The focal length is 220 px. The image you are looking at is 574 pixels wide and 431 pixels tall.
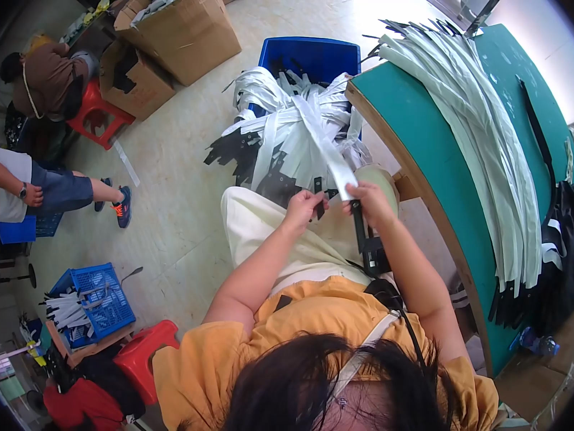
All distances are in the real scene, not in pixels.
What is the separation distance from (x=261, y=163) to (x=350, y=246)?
1.187 feet

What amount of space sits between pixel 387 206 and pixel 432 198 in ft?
0.399

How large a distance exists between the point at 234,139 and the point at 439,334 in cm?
75.6

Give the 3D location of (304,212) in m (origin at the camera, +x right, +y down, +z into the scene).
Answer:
(0.035, -0.007, 0.444)

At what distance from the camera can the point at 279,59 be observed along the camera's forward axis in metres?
0.892

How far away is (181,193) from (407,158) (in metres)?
1.118

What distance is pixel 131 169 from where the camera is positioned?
117.3 cm

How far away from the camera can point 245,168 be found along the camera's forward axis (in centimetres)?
70.2

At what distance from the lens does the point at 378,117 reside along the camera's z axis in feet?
1.253

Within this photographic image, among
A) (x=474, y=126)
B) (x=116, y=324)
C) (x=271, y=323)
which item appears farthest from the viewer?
(x=116, y=324)

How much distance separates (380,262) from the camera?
0.417 m

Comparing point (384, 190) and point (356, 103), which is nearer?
point (356, 103)

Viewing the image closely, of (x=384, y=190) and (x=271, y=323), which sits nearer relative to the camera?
(x=271, y=323)

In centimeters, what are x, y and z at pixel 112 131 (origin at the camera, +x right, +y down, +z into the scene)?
(-120.8, -58.7, 108.7)

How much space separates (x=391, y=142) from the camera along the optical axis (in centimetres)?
39.8

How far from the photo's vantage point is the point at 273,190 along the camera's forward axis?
2.219 ft

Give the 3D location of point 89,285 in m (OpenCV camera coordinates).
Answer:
(-1.239, 0.432, 0.902)

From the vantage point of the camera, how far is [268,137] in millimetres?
642

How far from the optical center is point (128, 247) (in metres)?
1.187

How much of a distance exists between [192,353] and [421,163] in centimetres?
46.7

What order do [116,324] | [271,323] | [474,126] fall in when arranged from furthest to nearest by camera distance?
[116,324] > [474,126] > [271,323]

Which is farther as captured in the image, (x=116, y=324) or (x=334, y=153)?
(x=116, y=324)

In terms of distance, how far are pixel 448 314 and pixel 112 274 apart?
1758 mm
